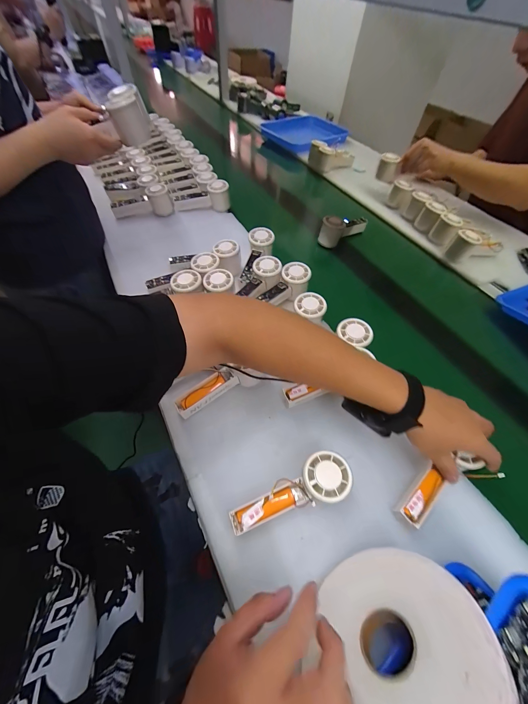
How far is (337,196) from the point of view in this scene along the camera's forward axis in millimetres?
1051

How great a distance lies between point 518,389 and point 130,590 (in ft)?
2.752

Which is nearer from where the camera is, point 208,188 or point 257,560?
point 257,560

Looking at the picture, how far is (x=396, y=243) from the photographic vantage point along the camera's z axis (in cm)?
81.3

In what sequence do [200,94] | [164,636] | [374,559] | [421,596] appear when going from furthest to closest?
[200,94], [164,636], [374,559], [421,596]

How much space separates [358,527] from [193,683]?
0.214 meters

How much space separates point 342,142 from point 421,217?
2.037 ft

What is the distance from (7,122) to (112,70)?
1.481 meters

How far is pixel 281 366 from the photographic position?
293mm

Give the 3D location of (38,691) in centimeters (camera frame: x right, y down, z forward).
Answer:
(-15.9, 23.9, 18.7)

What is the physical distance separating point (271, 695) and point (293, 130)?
5.233 feet

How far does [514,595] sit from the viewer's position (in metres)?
0.229

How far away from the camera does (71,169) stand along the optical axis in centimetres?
49.3

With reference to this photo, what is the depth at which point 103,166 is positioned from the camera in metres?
0.802

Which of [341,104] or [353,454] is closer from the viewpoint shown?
[353,454]

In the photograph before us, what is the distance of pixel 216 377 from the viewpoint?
0.413m

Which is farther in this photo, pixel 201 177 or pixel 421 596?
pixel 201 177

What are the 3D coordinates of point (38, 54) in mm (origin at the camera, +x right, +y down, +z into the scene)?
(-1135, -1494, 1337)

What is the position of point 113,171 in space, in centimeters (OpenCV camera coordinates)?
(-43.7, -52.4, 77.5)

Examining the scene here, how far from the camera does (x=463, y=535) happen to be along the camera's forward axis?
0.336m

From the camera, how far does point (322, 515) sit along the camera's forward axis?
1.101 ft

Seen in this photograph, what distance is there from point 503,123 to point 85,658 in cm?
151.1

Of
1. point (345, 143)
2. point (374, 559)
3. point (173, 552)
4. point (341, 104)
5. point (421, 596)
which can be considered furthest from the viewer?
point (341, 104)
